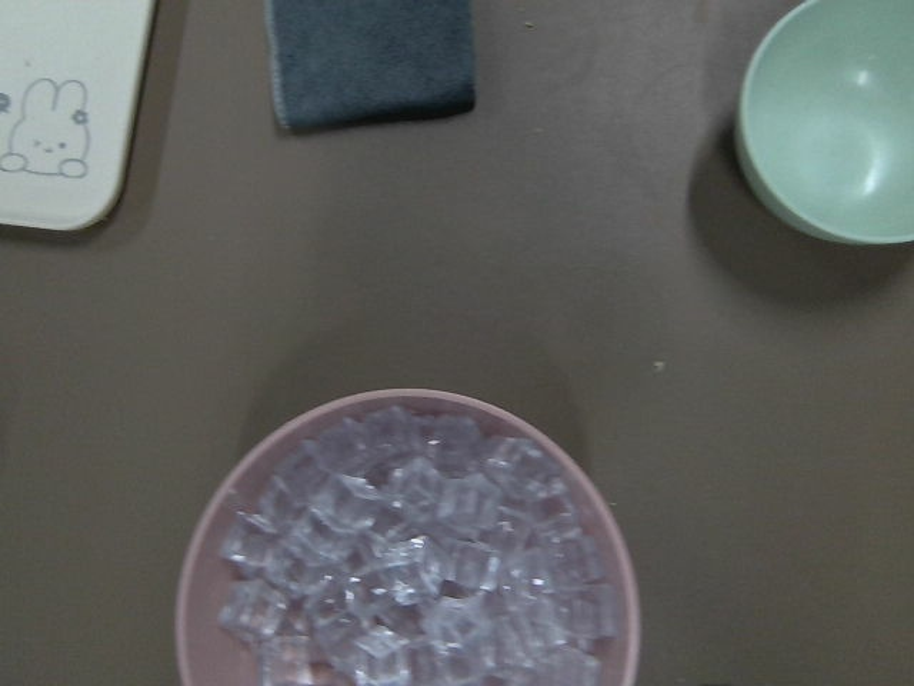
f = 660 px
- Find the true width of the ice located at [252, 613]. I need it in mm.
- Around 27 mm, I'd say.
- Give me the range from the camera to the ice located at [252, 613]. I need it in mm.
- 315 mm from the camera.
